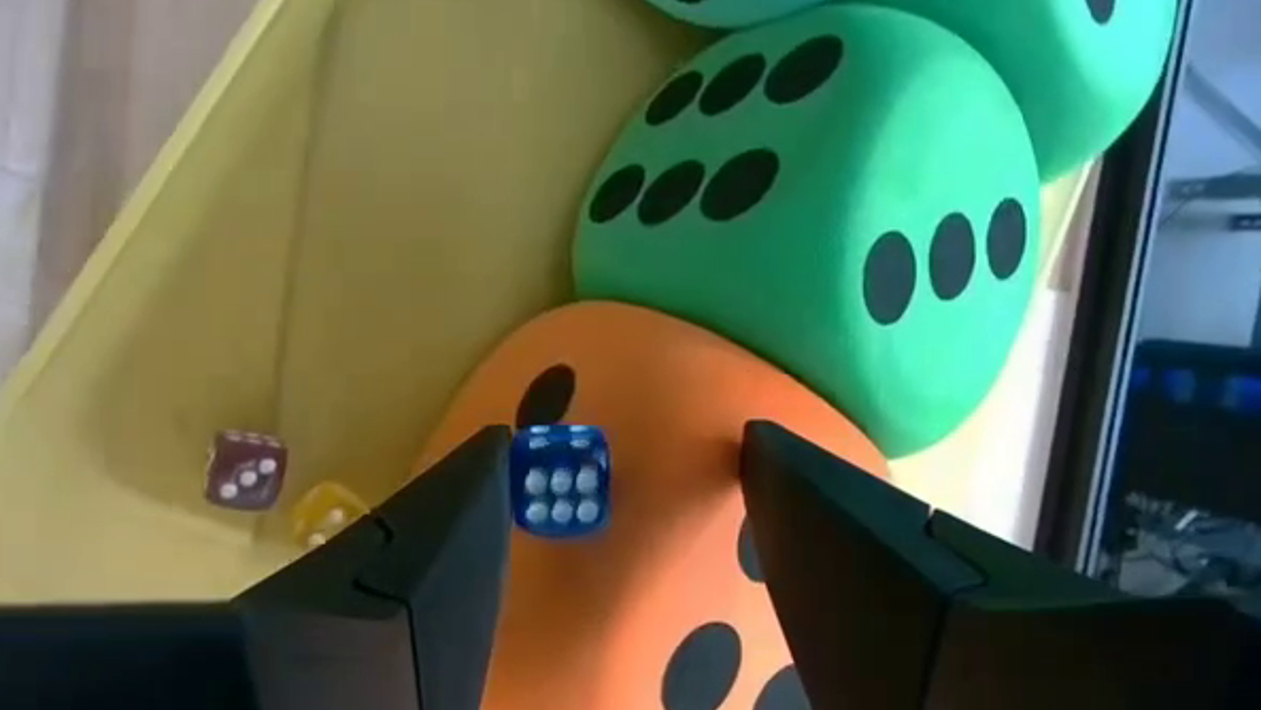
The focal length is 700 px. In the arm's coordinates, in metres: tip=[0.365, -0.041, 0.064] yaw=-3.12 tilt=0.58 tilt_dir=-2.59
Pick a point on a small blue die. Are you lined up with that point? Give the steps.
Small blue die: pixel (562, 479)
Spot straight below the gripper: (634, 464)
Error right in the picture ≈ -0.015 m
Error up in the picture ≈ 0.000 m
Picture right, in the arm's axes = (cos(yaw), sin(yaw)) = (cos(-3.12), sin(-3.12)) = (-1.000, -0.022)
Picture up, in the arm's axes = (-sin(yaw), cos(yaw)) = (0.022, -1.000)
Move = error right · picture right + error up · picture up = -0.015 · (-1.000, -0.022) + 0.000 · (0.022, -1.000) = (0.015, 0.000) m
Goal = tip + move = (0.365, -0.041) + (0.015, 0.000) = (0.380, -0.041) m
Distance to move = √(0.015² + 0.000²) = 0.015 m
Lined up (within 0.02 m)? 0.015 < 0.02, so yes
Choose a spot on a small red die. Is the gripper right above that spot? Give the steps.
Small red die: pixel (239, 470)
Spot straight below the gripper: (634, 464)
Error right in the picture ≈ -0.052 m
Error up in the picture ≈ -0.010 m
Picture right, in the arm's axes = (cos(yaw), sin(yaw)) = (cos(-3.12), sin(-3.12)) = (-1.000, -0.022)
Picture up, in the arm's axes = (-sin(yaw), cos(yaw)) = (0.022, -1.000)
Move = error right · picture right + error up · picture up = -0.052 · (-1.000, -0.022) + (-0.010) · (0.022, -1.000) = (0.052, 0.011) m
Goal = tip + move = (0.365, -0.041) + (0.052, 0.011) = (0.417, -0.030) m
Distance to move = √(0.052² + 0.011²) = 0.053 m
Lined up (within 0.02 m)? 0.053 ≥ 0.02, so no
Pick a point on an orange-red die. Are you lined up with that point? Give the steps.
Orange-red die: pixel (602, 602)
Spot straight below the gripper: (634, 464)
Error right in the picture ≈ -0.007 m
Error up in the picture ≈ -0.020 m
Picture right, in the arm's axes = (cos(yaw), sin(yaw)) = (cos(-3.12), sin(-3.12)) = (-1.000, -0.022)
Picture up, in the arm's axes = (-sin(yaw), cos(yaw)) = (0.022, -1.000)
Move = error right · picture right + error up · picture up = -0.007 · (-1.000, -0.022) + (-0.020) · (0.022, -1.000) = (0.007, 0.020) m
Goal = tip + move = (0.365, -0.041) + (0.007, 0.020) = (0.372, -0.021) m
Distance to move = √(0.007² + 0.020²) = 0.021 m
Lined up (within 0.02 m)? 0.021 ≥ 0.02, so no
